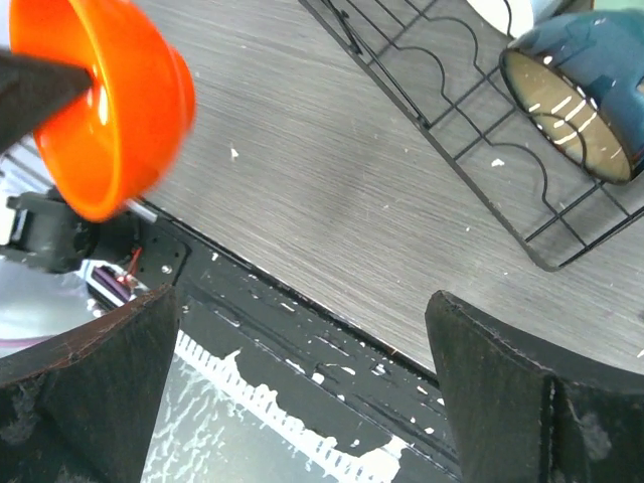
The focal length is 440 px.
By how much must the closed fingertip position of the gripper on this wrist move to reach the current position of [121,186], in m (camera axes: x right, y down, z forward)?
(-0.080, -0.044, 0.037)

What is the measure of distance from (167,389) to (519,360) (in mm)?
492

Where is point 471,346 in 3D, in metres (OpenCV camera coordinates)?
(0.037, 0.026, 0.109)

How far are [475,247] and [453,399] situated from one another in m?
0.28

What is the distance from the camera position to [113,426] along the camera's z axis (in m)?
0.10

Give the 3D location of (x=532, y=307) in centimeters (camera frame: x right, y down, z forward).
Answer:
(17.5, 5.5, 36.4)

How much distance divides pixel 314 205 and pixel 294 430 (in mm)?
228

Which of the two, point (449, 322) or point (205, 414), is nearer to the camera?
point (449, 322)

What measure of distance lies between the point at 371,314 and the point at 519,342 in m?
0.33

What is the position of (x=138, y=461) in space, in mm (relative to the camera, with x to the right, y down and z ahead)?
(-49, 59, 114)

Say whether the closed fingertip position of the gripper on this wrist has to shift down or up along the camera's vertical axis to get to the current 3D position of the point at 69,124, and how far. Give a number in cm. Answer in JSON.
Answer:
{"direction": "up", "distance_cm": 8.5}

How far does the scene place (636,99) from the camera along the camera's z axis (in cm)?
24.4

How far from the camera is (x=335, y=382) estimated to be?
1.396ft

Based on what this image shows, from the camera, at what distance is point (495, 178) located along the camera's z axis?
1.263 feet

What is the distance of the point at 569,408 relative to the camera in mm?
69

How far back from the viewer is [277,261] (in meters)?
0.46

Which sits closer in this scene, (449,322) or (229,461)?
(449,322)

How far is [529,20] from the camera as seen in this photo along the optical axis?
0.36 m

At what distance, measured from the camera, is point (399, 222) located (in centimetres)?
41.6

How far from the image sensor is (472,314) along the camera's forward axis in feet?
0.38

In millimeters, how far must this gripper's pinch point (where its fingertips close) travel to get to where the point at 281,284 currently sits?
317

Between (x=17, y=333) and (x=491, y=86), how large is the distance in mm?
699

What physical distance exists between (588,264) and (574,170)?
0.08 m

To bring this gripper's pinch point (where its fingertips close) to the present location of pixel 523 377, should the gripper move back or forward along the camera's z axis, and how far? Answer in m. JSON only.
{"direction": "back", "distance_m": 0.065}

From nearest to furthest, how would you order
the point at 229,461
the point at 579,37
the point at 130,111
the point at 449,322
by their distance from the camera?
the point at 449,322
the point at 130,111
the point at 579,37
the point at 229,461

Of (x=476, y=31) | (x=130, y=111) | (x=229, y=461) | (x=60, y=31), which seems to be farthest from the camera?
(x=229, y=461)
